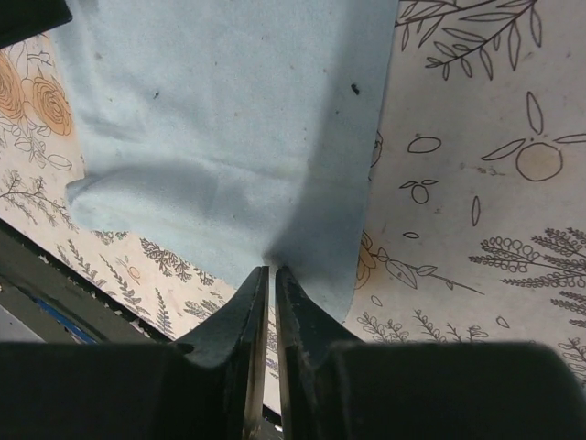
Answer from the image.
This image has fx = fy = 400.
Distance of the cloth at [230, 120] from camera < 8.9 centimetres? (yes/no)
No.
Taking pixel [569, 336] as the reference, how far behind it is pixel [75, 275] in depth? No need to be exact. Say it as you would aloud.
Fourteen centimetres.
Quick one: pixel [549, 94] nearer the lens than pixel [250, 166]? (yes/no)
Yes.
